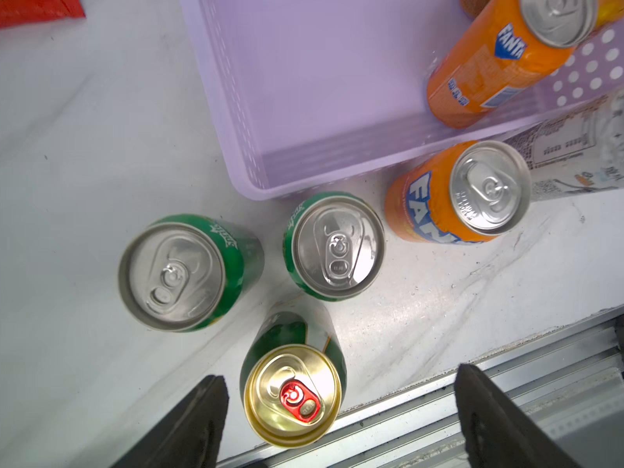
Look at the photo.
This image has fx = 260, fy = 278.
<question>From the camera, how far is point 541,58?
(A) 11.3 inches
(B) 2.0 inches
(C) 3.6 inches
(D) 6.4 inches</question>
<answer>(D)</answer>
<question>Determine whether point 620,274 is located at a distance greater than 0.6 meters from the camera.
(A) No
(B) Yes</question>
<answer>(A)</answer>
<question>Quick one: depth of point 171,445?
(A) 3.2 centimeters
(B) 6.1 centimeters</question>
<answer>(B)</answer>
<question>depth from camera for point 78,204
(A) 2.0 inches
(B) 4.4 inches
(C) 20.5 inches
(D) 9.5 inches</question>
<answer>(D)</answer>
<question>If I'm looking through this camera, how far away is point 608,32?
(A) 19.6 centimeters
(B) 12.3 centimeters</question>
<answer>(A)</answer>
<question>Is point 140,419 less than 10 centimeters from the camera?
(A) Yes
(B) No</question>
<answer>(B)</answer>
